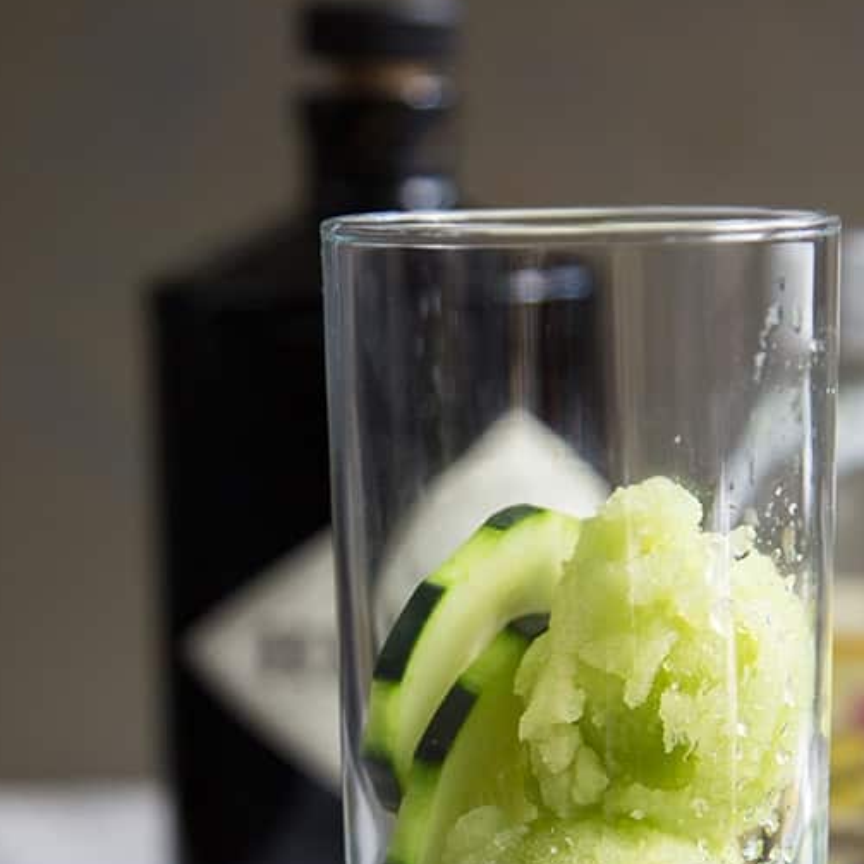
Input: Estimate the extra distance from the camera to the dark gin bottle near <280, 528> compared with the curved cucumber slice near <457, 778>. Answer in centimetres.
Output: 27.4
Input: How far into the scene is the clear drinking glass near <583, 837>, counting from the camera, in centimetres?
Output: 46.3
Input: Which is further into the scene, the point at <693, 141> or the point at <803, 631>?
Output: point at <693, 141>
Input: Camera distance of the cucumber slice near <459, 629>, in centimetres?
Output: 46.6
